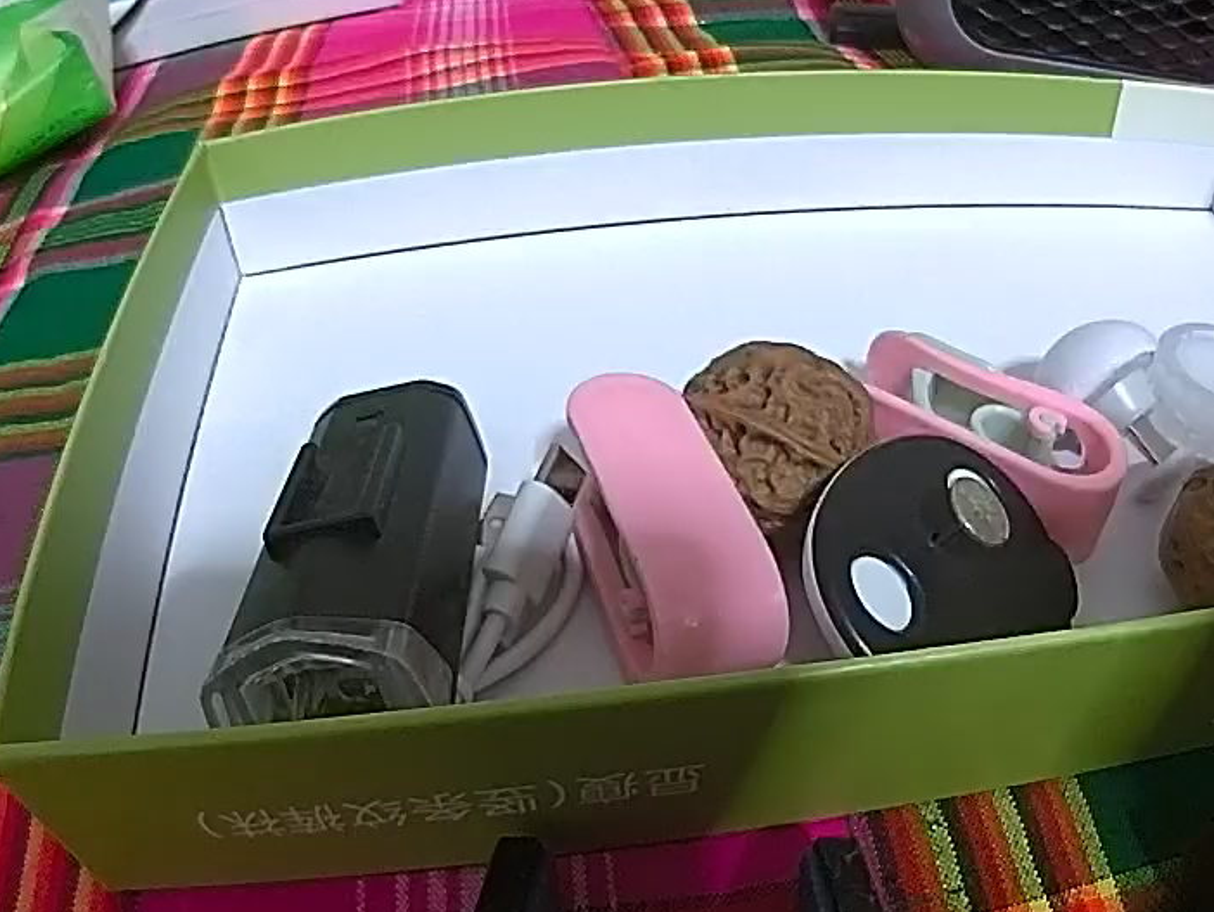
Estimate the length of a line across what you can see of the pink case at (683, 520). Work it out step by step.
Actual size ≈ 2.3 cm
Edge pixels: (579, 539), (747, 509)
Apparent size = √((747 - 579)² + (539 - 509)²) = 171 px
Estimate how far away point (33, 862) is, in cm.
12.8
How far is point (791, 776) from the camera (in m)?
0.122
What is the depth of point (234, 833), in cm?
11.5
